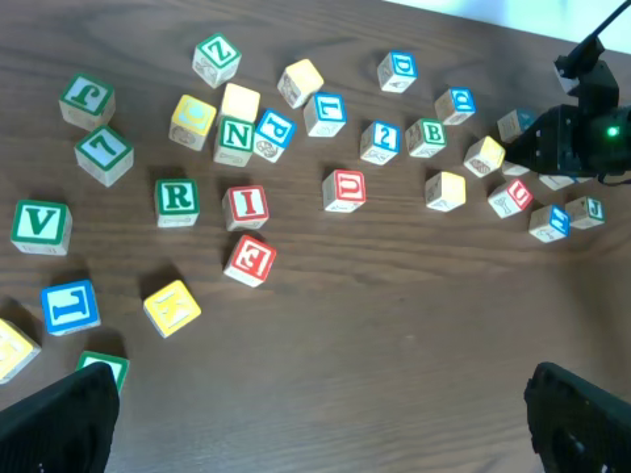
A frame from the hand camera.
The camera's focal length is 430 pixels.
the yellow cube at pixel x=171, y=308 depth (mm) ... 307
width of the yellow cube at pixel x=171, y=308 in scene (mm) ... 33
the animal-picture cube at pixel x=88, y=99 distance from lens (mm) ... 325
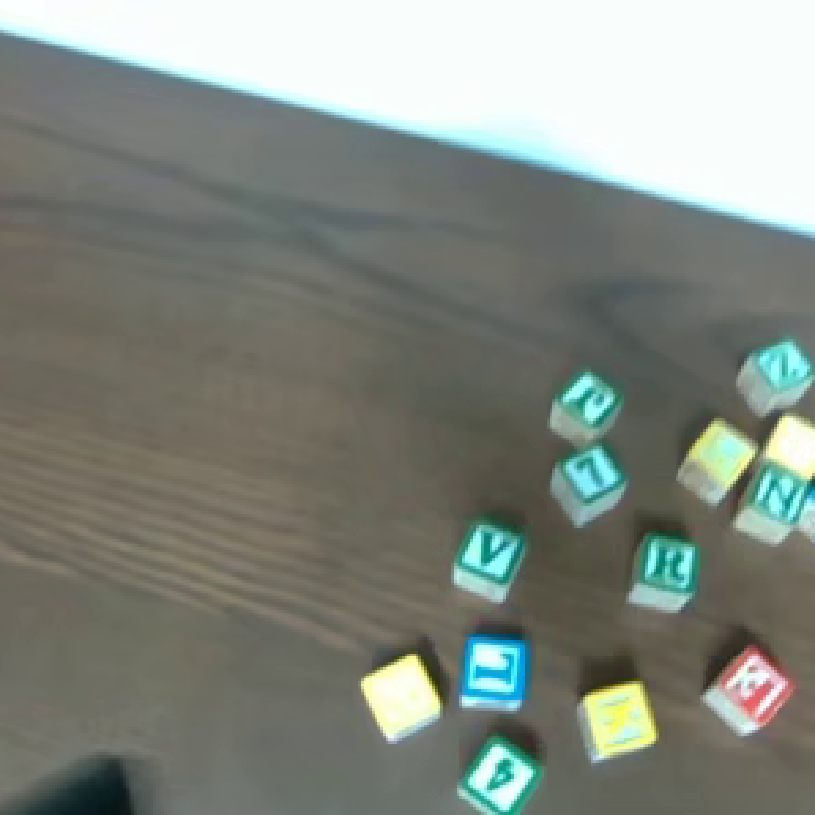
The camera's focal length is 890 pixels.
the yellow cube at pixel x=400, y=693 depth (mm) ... 432
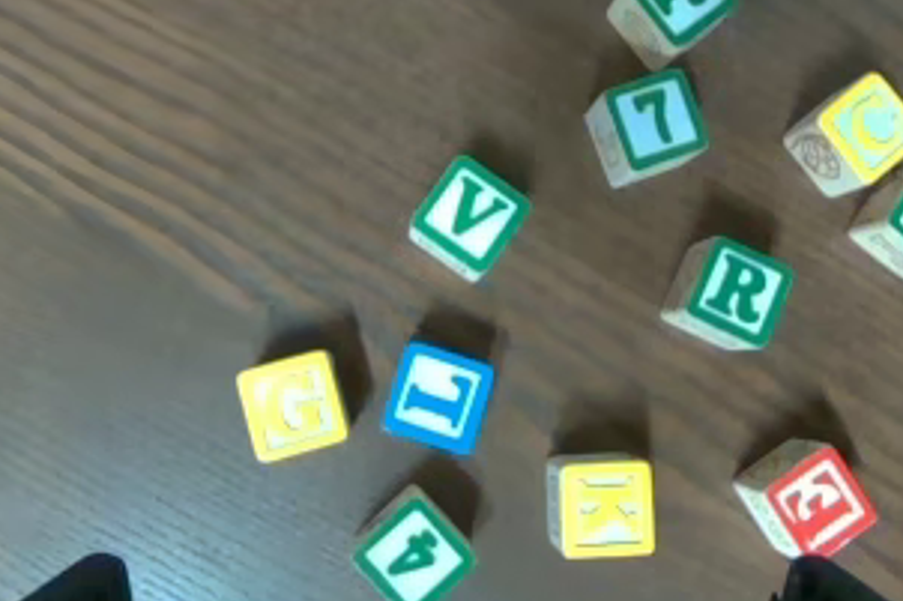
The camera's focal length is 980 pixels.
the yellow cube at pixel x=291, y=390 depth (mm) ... 315
